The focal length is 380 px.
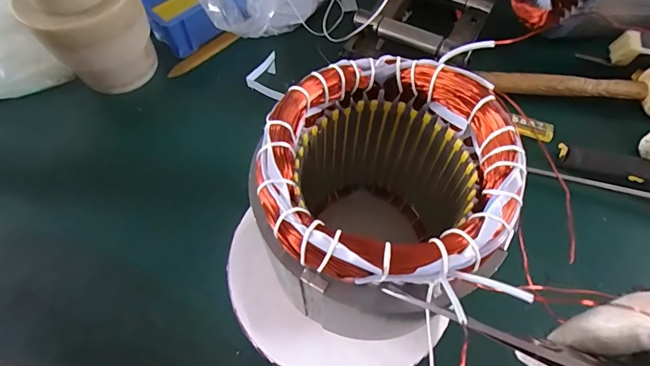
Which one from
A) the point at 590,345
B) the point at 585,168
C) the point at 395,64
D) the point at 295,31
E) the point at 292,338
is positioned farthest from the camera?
the point at 295,31

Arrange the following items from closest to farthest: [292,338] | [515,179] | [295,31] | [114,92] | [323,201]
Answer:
[515,179]
[292,338]
[323,201]
[114,92]
[295,31]

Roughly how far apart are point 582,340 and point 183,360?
0.925 feet

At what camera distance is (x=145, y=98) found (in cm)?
45.5

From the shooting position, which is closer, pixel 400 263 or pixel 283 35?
pixel 400 263

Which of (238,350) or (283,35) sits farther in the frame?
(283,35)

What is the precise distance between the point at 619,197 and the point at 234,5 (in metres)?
0.470

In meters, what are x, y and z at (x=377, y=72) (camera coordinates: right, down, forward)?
(0.033, -0.069, 0.235)

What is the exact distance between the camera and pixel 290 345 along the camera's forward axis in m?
0.300

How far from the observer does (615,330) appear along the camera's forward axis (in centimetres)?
15.1

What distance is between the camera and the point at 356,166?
0.317 meters

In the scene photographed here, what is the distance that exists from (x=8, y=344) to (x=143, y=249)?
0.127 meters

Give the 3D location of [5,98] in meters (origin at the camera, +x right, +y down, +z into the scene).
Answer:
(-0.360, -0.095, 0.428)

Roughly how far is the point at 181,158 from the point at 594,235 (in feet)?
1.429

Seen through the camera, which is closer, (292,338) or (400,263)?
(400,263)

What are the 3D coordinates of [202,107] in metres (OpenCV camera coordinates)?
(-0.149, -0.092, 0.463)

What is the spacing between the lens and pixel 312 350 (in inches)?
11.79

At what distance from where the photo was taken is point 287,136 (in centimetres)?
20.5

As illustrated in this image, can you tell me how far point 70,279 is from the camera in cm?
36.0

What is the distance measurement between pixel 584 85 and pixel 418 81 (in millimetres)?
305

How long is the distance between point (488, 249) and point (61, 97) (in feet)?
1.614

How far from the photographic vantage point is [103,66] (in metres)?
0.401

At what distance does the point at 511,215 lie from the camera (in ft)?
0.607
